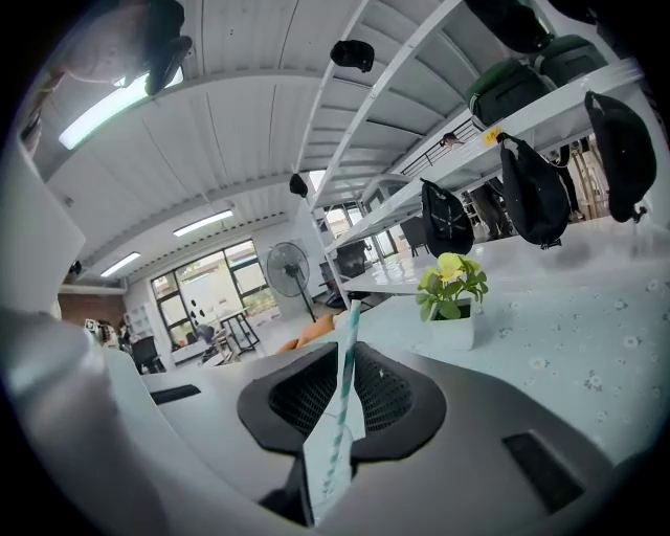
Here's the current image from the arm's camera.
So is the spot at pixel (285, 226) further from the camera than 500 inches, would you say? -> no
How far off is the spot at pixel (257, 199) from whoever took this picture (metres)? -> 3.232 metres
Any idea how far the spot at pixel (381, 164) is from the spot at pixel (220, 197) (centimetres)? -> 270.7 centimetres
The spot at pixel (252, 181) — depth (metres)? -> 2.502 metres
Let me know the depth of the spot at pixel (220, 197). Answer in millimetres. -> 2254 millimetres
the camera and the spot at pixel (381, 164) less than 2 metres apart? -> yes
